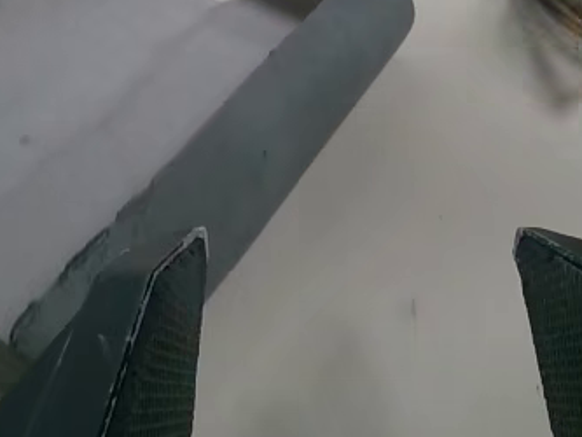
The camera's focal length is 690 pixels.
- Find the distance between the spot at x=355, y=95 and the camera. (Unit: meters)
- Approx. 0.190 meters.
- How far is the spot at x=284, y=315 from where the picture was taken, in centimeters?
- Approx. 16.0 centimeters.
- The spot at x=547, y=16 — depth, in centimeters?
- Approx. 22.6 centimeters.
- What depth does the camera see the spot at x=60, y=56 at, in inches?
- Approx. 8.8 inches.
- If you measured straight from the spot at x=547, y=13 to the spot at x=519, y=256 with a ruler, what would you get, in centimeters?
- Approx. 15.2 centimeters.
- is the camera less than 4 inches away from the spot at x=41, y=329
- No.
